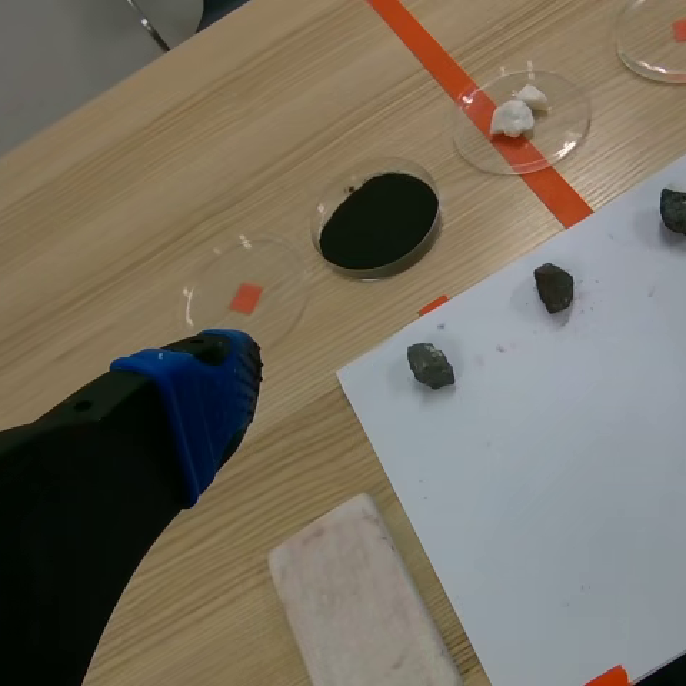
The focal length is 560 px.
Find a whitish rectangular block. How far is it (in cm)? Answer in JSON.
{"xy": [355, 602], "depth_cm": 27.3}
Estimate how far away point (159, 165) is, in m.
0.454
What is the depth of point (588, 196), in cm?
34.3
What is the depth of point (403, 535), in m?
0.292
